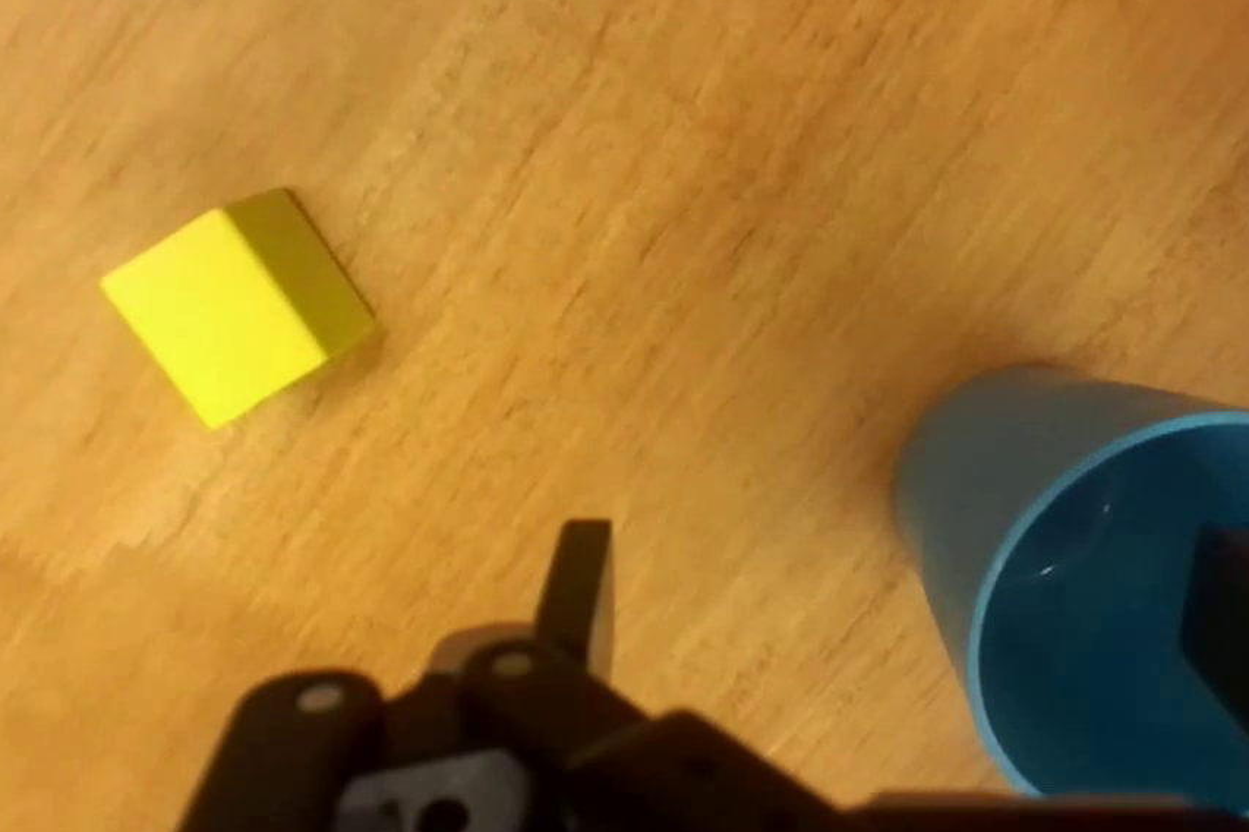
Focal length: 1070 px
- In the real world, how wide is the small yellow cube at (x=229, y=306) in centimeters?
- roughly 4.1 centimetres
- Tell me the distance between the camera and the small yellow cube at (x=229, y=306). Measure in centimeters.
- Somewhere near 20.3 centimetres.
